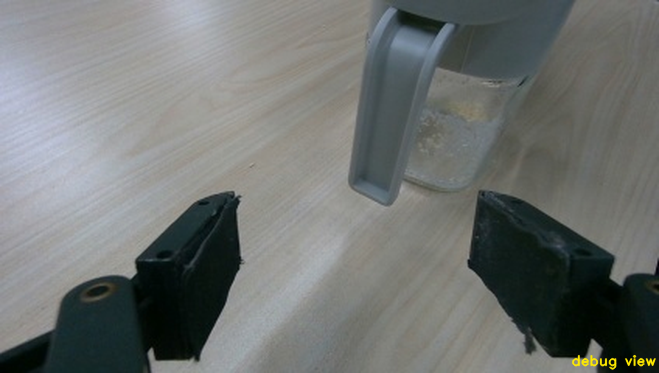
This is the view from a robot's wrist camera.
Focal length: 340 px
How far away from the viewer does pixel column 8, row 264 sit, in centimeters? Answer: Maybe 14.8 centimetres.
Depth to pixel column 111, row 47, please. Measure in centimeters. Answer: 27.9 centimetres or so.
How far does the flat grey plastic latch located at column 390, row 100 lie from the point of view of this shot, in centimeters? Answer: 11.8 centimetres.
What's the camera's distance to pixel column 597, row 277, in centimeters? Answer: I'd estimate 6.3 centimetres.
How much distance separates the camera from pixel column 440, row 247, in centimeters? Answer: Its depth is about 15.8 centimetres.
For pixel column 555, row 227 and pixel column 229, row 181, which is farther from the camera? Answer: It would be pixel column 229, row 181.
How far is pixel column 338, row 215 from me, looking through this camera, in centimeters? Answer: The camera is 17.0 centimetres from pixel column 338, row 215.
